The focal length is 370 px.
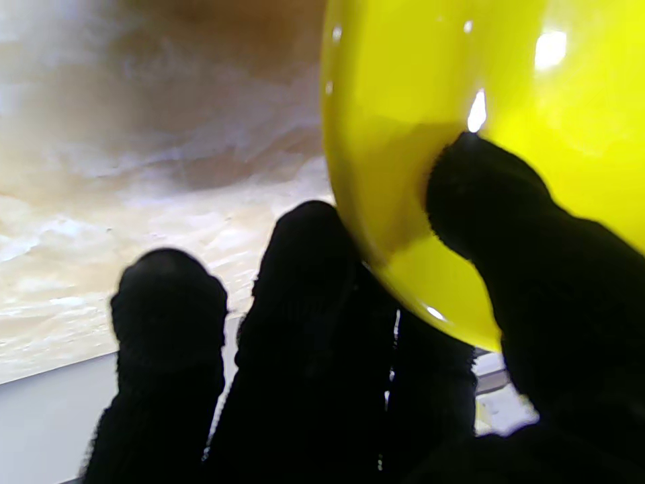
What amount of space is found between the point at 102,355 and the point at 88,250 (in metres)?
0.265

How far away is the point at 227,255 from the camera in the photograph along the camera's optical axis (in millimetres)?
183

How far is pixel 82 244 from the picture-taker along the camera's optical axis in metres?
0.134

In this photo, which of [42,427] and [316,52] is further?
[42,427]

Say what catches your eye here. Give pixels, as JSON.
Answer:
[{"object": "yellow bowl", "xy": [562, 135]}]

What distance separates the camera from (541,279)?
55 mm

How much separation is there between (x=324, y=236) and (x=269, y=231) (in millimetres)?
87

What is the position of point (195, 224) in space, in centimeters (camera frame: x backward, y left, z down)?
(-14.2, 4.8, -0.7)

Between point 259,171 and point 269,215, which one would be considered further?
point 269,215

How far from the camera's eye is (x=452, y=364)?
0.100m

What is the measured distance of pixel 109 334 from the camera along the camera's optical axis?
27.4 centimetres

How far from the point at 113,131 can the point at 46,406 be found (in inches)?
14.53

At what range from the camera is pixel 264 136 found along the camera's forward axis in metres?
0.103

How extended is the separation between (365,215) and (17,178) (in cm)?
8.7

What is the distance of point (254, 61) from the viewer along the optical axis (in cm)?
7.8

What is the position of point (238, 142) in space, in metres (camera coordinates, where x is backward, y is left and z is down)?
(-0.103, 0.023, -0.028)

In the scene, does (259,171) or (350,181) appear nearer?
(350,181)

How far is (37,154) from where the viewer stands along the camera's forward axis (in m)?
0.087
